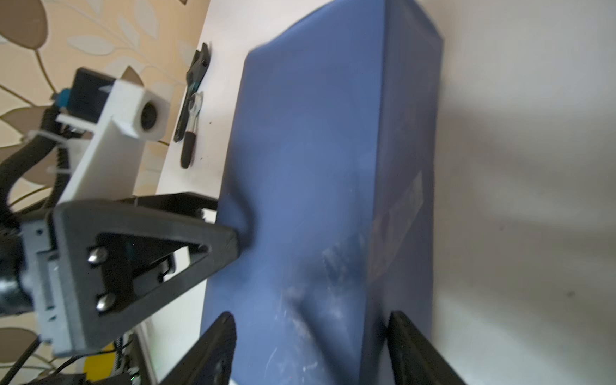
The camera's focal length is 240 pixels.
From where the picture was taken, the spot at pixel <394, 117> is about 4 inches away.
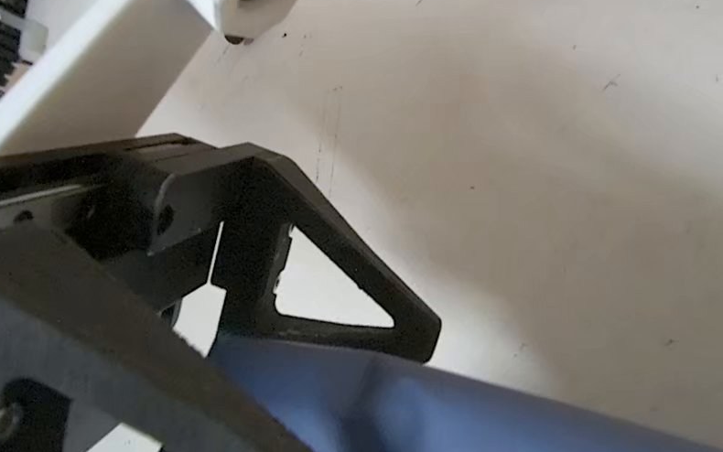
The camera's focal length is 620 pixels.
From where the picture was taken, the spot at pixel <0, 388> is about 4 inches away.
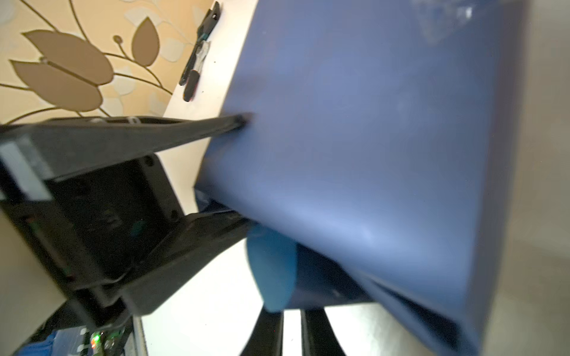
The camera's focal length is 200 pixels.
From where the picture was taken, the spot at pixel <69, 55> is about 18 inches away.
